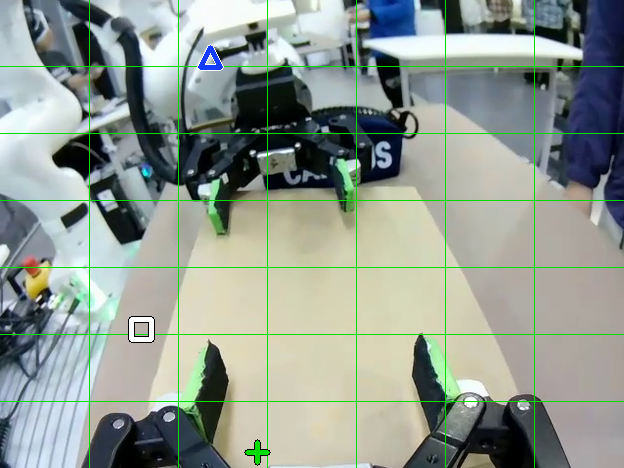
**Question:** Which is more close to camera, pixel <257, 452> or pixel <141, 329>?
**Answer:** pixel <257, 452>

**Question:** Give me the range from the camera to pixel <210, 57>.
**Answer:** 310 mm

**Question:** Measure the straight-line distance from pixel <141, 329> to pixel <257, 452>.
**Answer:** 285 mm

